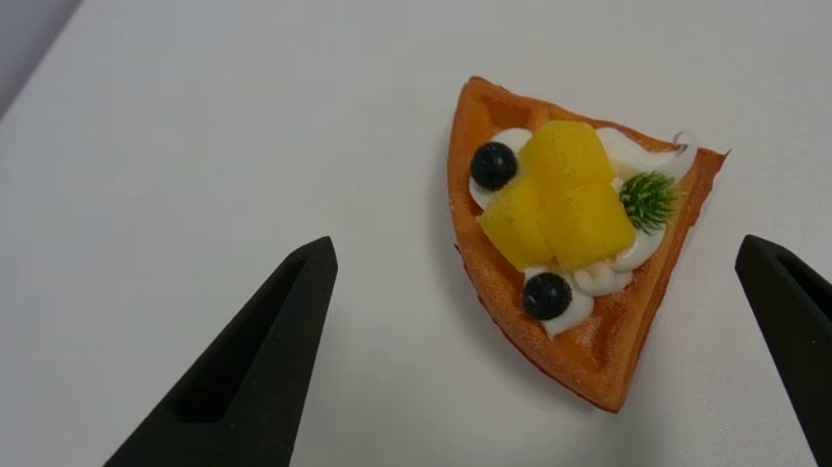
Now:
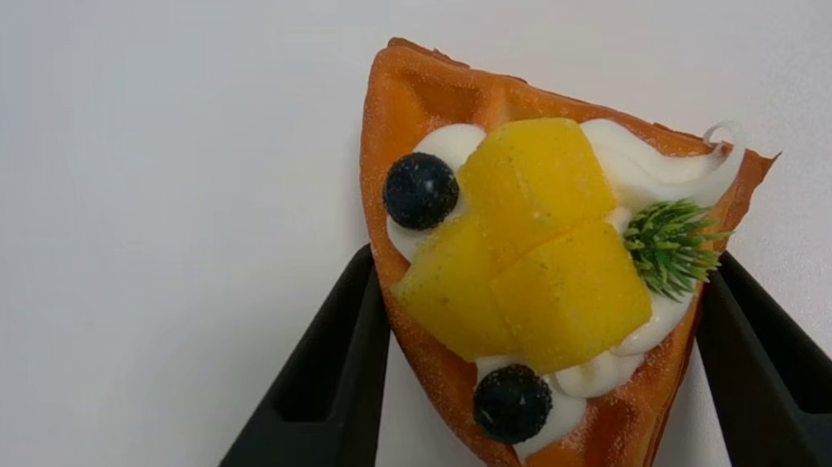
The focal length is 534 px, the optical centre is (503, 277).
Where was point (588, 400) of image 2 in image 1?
[594, 298]
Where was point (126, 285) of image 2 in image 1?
[260, 243]
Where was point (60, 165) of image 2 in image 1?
[214, 160]
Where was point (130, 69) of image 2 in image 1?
[266, 92]
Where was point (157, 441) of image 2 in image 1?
hidden
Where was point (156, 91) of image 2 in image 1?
[285, 107]
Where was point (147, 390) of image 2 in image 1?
hidden
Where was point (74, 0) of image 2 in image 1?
[228, 45]
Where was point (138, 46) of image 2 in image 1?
[272, 76]
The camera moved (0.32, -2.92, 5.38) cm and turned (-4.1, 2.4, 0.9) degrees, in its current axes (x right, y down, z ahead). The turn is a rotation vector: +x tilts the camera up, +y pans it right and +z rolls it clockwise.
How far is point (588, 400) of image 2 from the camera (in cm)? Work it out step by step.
Match in image 1: (594, 298)
Lens distortion: small
Corrected for the turn = (594, 298) rotated by (4.1, -2.4, -0.9) degrees = (571, 259)
Shift in y = 259 − 400 = -141 px
Pixels from centre = 259 − 277 = -18 px
Depth = (focal length × move down − pixels from centre × move ahead) ÷ shift = (534 × (-2.92) − (-18) × 5.38) ÷ (-141) = (-1559.28 − (-96.84)) ÷ (-141) = -1462.44 ÷ (-141) = 10.4 cm
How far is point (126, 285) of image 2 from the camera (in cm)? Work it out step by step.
Match in image 1: (260, 243)
Lens distortion: small
Corrected for the turn = (260, 243) rotated by (4.1, -2.4, -0.9) degrees = (230, 207)
Shift in x = 230 − 126 = 104 px
Pixels from centre = 230 − 503 = -273 px
Depth = (focal length × move right − pixels from centre × move ahead) ÷ shift = (534 × 0.32 − (-273) × 5.38) ÷ 104 = (170.88 − (-1468.74)) ÷ 104 = 1639.62 ÷ 104 = 15.8 cm
